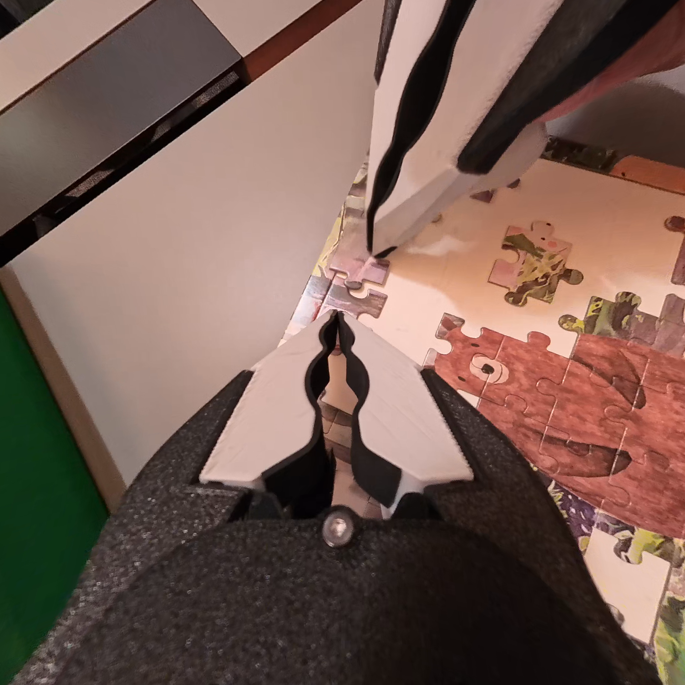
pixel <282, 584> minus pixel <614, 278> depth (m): -0.100
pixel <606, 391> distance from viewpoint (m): 0.136
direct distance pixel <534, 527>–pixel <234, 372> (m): 0.144
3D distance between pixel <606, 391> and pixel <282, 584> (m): 0.163
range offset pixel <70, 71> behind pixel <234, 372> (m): 0.051
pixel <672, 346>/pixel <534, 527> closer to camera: pixel <534, 527>
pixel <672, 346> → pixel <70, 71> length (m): 0.416
